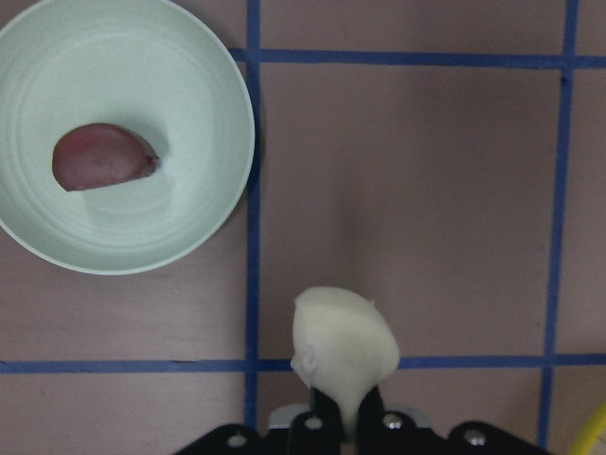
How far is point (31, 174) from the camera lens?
0.321 m

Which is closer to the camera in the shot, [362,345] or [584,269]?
[362,345]

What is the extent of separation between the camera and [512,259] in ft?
1.144

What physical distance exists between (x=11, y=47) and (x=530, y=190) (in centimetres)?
39.4

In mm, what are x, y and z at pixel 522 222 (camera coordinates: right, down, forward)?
(170, -4, 347)

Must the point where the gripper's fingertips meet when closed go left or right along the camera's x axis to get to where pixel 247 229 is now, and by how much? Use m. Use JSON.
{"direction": "left", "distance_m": 0.058}

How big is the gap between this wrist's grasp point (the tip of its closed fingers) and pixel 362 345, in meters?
0.021

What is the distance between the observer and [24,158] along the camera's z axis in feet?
1.048

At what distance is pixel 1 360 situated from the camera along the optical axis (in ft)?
1.095

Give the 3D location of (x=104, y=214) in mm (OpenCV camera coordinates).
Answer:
(-151, -9, 327)

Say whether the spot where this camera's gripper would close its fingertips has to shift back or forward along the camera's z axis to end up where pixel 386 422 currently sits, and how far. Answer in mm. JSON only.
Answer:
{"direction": "back", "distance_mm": 47}

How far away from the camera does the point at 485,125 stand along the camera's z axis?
0.340 metres

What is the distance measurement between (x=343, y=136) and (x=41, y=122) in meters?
0.223

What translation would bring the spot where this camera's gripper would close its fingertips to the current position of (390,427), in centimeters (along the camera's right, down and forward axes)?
(0.9, -0.7, -4.9)

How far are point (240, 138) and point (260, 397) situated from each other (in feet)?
0.659

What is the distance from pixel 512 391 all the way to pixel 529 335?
0.049m

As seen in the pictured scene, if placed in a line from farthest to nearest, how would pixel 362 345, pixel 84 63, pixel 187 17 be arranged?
pixel 84 63, pixel 187 17, pixel 362 345

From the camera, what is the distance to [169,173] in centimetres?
32.7

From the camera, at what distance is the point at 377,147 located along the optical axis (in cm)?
33.6

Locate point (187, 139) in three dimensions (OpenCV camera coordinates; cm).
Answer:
(-8.9, -6.5, 32.6)

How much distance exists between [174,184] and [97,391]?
17.2 cm

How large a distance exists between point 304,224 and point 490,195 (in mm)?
148

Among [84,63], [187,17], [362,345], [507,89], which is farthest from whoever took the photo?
[507,89]

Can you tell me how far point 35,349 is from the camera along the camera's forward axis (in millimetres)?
334

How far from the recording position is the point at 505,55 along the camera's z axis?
33.6 cm

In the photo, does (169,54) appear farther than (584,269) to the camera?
No

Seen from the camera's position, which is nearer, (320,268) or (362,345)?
(362,345)
